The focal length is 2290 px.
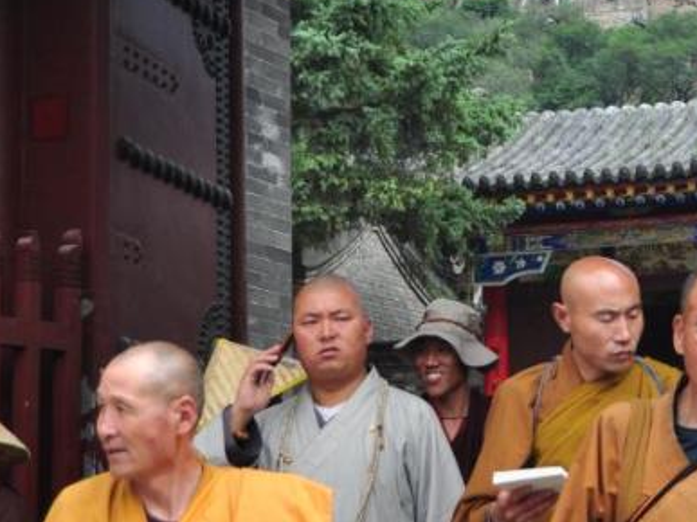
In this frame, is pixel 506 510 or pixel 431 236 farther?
pixel 431 236

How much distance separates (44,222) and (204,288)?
1.16 m

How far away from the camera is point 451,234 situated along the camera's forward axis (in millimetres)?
18688

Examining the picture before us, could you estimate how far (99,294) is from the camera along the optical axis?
28.9 ft

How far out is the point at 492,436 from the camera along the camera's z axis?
19.6 ft

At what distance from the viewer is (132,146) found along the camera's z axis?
921 cm

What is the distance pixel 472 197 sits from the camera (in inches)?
769

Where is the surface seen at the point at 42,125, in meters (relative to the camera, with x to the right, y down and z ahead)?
(-1.20, -0.53, 9.06)

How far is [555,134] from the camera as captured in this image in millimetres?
23077

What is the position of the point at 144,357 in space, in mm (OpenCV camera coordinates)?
(-452, 214, 5150)

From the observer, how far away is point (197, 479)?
518cm

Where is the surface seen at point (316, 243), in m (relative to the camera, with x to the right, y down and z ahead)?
(-0.25, -0.13, 17.88)

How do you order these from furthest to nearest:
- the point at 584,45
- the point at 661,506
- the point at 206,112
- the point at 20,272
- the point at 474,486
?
the point at 584,45, the point at 206,112, the point at 20,272, the point at 474,486, the point at 661,506

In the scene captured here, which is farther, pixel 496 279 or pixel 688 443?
pixel 496 279

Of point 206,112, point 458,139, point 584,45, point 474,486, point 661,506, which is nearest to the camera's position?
point 661,506

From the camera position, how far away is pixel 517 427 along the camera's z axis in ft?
19.5

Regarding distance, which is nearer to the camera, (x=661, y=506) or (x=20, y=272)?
(x=661, y=506)

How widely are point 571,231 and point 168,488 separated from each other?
1714cm

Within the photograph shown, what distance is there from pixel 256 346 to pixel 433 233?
25.9ft

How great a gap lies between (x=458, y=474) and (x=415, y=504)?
15cm

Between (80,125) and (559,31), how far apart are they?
6056 cm

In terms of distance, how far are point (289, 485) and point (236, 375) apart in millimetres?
3217

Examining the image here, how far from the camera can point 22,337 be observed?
8.02 m
